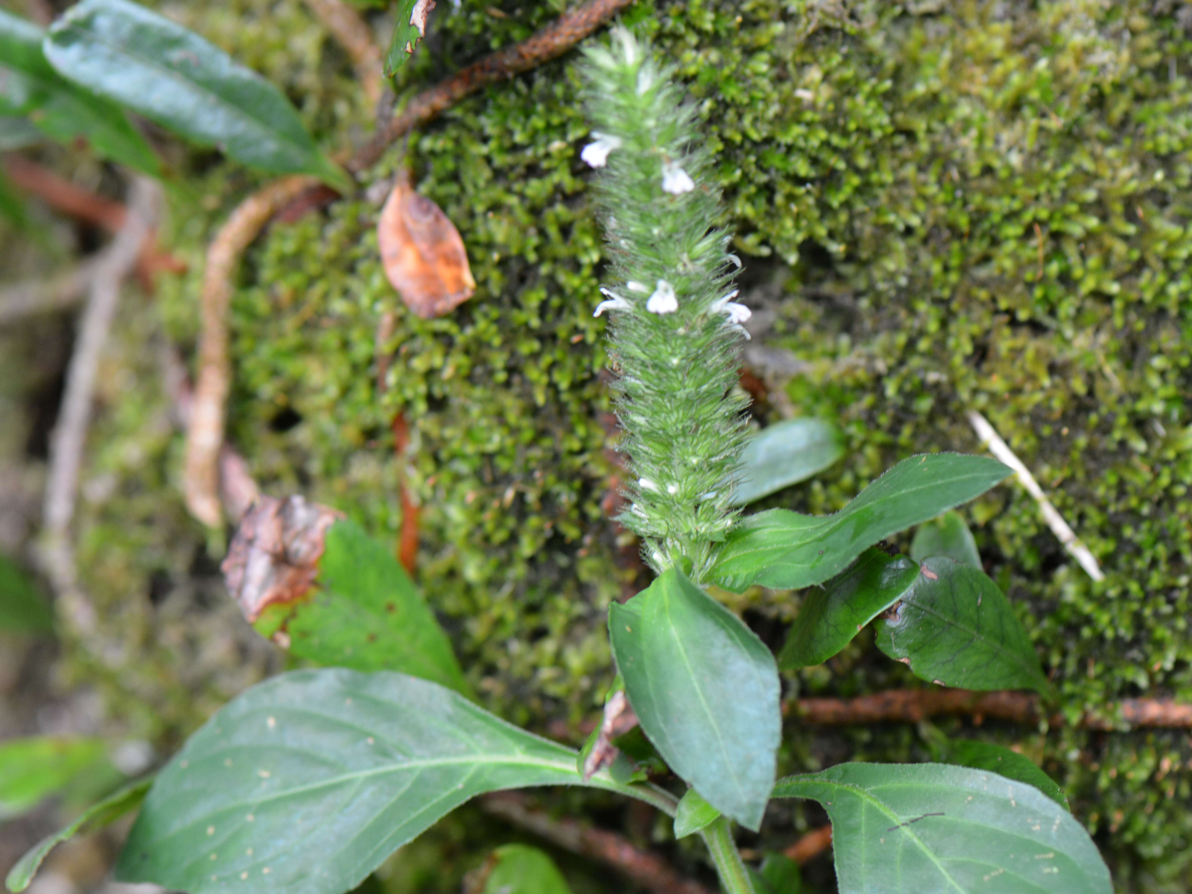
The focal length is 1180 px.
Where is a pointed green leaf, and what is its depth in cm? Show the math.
Position in the image: (322, 783)
Endpoints: (128, 840), (572, 752)
Apparent span = sqrt((572 - 128)**2 + (840 - 752)**2) = 453 px
Actual span ~ 5.8 cm
Depth = focal length * actual span / apparent span = 1180 * 5.8 / 453 = 15.1 cm
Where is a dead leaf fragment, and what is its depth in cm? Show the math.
Position in the image: (423, 253)
Endpoints: (395, 185), (447, 310)
Apparent span = sqrt((447 - 395)**2 + (310 - 185)**2) = 135 px
Actual span ~ 2.0 cm
Depth = focal length * actual span / apparent span = 1180 * 2.0 / 135 = 17.5 cm
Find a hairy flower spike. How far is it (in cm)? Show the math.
Position in the image: (674, 306)
Endpoints: (630, 34), (696, 574)
Apparent span = sqrt((696 - 630)**2 + (574 - 34)**2) = 544 px
Actual span ~ 5.9 cm
Depth = focal length * actual span / apparent span = 1180 * 5.9 / 544 = 12.8 cm
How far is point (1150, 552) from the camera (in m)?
0.167
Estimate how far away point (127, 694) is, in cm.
22.3
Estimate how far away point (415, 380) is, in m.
0.177
